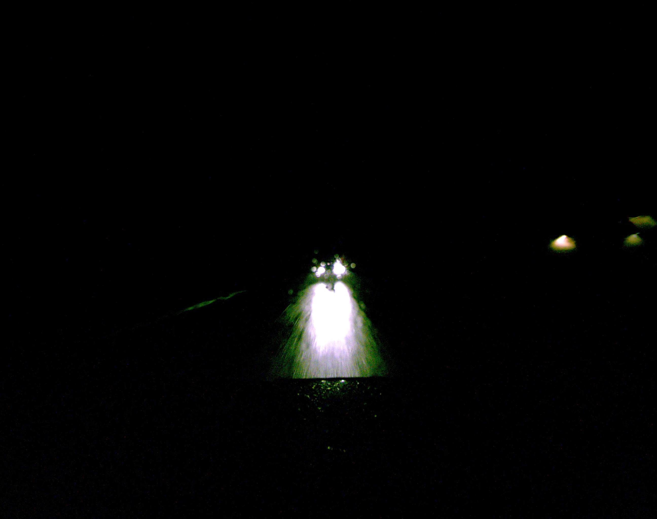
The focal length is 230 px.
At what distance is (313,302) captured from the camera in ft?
30.1

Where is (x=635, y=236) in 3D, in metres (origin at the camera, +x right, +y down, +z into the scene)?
(62.81, -5.30, 47.33)

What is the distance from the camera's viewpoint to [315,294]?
11511mm

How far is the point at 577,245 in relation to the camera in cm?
4766

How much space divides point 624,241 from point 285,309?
242ft

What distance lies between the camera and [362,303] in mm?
8861

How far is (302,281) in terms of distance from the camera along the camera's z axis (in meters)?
18.6

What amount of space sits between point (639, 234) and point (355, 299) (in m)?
73.2

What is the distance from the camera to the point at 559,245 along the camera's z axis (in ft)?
157

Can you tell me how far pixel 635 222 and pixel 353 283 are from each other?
9731cm

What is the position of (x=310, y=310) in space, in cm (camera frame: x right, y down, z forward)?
(-68, 164, 790)

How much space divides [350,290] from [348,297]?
262 centimetres

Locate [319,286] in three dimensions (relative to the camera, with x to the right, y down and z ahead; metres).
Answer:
(-0.69, 1.60, 15.29)

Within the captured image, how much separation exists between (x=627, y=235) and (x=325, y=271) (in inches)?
2685

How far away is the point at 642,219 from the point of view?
63034 millimetres

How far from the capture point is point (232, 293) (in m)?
12.0

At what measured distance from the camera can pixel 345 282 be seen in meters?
17.0
